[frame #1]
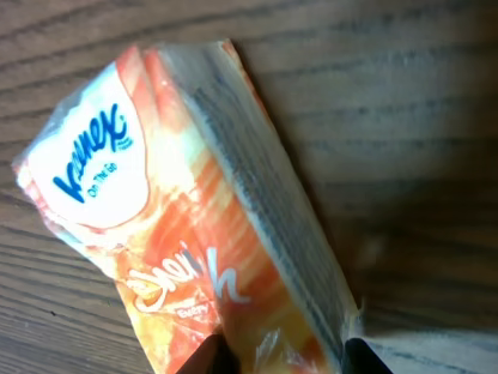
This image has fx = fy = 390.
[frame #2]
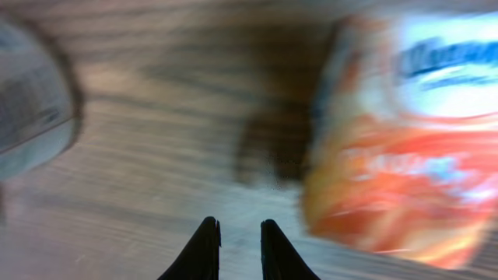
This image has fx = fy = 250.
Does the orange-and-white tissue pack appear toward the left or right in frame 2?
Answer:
Right.
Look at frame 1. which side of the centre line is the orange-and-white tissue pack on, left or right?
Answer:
Left.
